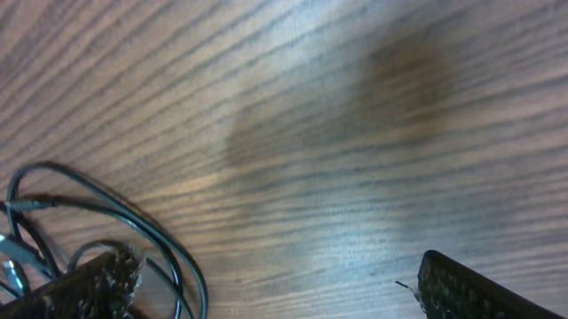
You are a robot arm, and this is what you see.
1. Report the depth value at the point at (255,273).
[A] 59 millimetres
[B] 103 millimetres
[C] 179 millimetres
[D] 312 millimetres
[C] 179 millimetres
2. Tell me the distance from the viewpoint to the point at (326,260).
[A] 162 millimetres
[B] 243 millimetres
[A] 162 millimetres
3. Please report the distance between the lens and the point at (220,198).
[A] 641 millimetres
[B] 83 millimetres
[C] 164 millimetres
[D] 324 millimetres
[C] 164 millimetres
